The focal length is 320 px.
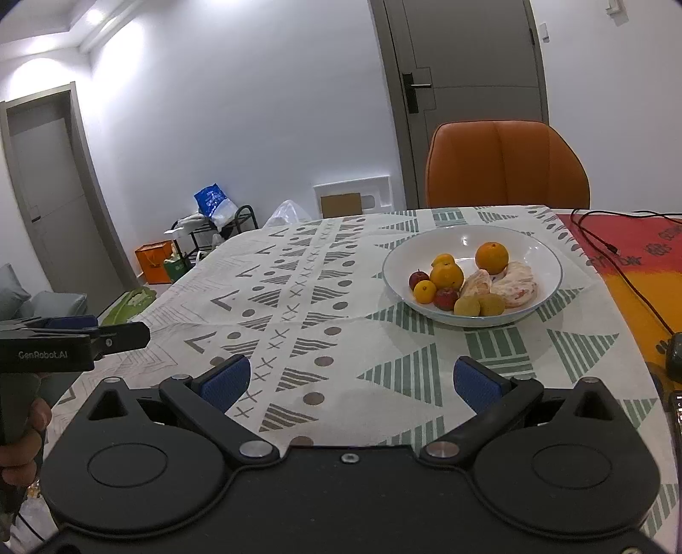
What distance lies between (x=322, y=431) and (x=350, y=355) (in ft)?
0.294

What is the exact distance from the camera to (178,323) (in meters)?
0.409

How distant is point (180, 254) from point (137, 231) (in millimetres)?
736

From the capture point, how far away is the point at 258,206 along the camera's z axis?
80.00 inches

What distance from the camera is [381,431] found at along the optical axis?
22.3 cm

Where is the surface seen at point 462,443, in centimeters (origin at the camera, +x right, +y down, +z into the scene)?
(2.3, 3.4, 5.7)

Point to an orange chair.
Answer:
[507,166]

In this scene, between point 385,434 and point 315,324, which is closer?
point 385,434

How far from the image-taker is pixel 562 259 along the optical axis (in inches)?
14.28

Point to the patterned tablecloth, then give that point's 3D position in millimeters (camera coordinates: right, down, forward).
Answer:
[323, 298], at (-34, 22, 401)

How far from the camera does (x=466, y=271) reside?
38.6 cm

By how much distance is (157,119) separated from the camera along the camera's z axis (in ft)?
5.888

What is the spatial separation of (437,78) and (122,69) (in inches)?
92.29

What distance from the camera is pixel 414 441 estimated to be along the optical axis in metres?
0.209

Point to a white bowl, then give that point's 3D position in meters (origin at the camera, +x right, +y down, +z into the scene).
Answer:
(537, 252), at (0.230, -0.036, 0.343)

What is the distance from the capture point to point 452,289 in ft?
1.064

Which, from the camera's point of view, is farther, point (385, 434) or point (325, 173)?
point (325, 173)

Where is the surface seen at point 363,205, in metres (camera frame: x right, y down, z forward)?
(0.077, -0.454, 1.859)

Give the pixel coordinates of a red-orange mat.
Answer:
(630, 264)

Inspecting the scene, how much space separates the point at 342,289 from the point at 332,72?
5.288 feet

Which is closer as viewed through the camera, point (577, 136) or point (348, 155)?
point (577, 136)
